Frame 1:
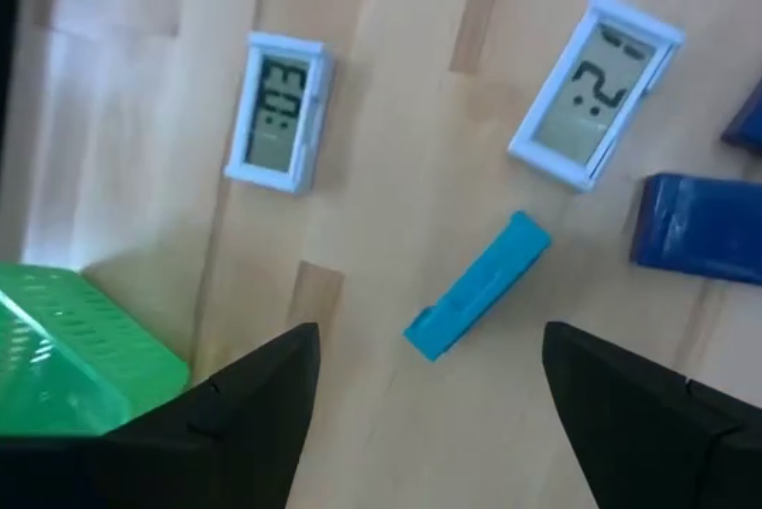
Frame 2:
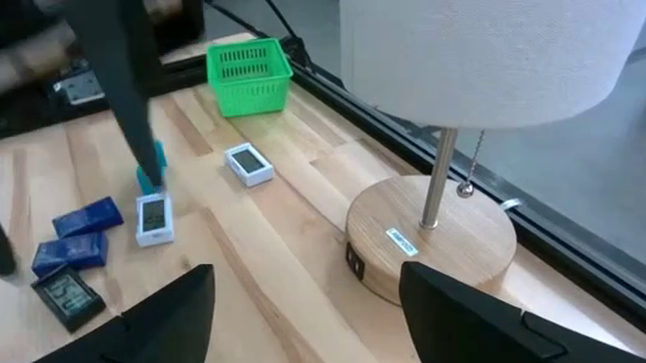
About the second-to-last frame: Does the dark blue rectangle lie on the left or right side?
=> Right
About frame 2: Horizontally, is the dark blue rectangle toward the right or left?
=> Left
